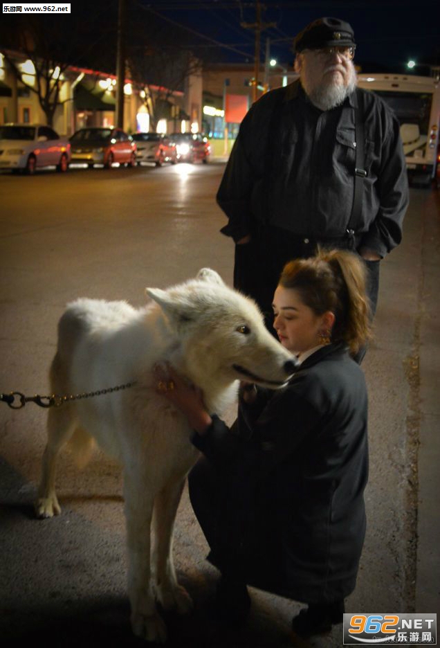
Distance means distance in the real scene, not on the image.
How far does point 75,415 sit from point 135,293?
472 cm

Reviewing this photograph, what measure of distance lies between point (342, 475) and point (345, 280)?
0.78m

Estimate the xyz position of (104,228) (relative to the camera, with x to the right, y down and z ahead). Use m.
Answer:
(-2.27, -1.86, 13.34)

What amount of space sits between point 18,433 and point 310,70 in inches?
116

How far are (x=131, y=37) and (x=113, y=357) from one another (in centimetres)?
5068

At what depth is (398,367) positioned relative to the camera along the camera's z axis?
6.13 metres

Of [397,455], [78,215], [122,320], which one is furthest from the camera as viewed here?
[78,215]

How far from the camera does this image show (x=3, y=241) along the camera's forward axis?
451 inches

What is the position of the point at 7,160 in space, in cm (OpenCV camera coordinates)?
(-794, -611, 2545)

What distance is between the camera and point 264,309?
12.8 ft

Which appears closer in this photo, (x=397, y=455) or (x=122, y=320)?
(x=122, y=320)

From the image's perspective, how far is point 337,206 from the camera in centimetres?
354

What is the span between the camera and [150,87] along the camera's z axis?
5575cm

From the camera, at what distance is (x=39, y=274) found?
9133 mm

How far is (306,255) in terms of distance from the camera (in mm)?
3666

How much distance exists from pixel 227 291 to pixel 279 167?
3.95 feet

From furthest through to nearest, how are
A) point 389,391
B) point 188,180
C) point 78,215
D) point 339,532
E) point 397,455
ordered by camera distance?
point 188,180 > point 78,215 > point 389,391 > point 397,455 > point 339,532

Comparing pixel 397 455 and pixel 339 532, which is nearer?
pixel 339 532

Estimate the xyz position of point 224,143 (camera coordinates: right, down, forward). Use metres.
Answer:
(0.43, -17.23, 65.19)

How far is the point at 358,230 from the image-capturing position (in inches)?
143

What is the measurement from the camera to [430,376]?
19.2ft

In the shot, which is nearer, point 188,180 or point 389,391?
point 389,391

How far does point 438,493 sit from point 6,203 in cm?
1488
